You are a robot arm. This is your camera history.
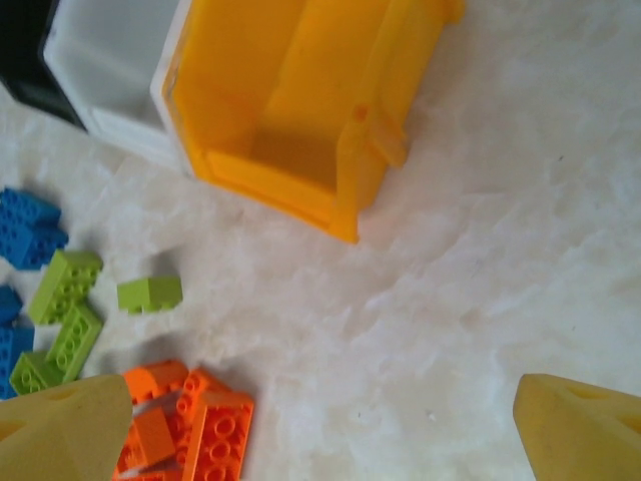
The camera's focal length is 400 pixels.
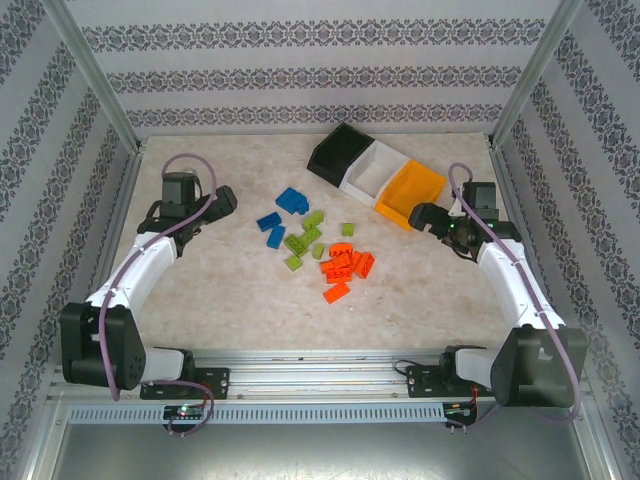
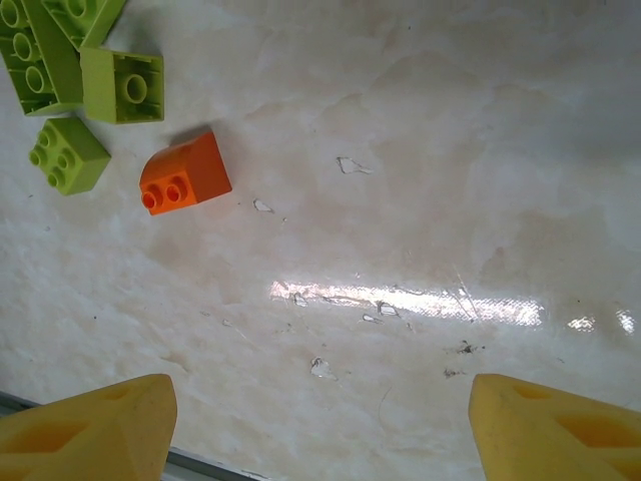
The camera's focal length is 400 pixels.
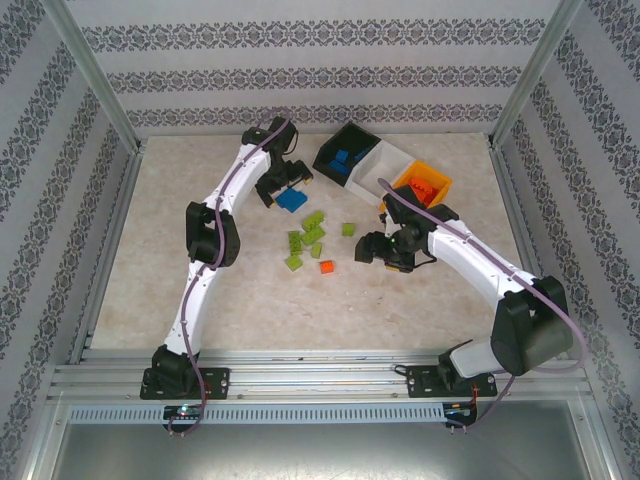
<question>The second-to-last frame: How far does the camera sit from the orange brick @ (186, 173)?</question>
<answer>17.9 cm</answer>
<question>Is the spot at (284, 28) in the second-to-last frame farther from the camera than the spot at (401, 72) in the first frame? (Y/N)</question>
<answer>N</answer>
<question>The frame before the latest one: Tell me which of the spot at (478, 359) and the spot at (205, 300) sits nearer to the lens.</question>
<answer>The spot at (478, 359)</answer>
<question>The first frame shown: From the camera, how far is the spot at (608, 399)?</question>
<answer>7.5 cm</answer>
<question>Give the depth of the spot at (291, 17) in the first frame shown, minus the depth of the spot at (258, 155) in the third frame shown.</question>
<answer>6.6 cm</answer>
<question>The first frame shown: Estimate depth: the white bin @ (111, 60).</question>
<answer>28.2 cm</answer>
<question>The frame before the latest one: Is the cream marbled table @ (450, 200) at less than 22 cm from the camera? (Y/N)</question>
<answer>Y</answer>
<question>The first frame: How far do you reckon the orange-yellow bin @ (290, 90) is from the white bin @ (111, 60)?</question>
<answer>13.5 cm</answer>
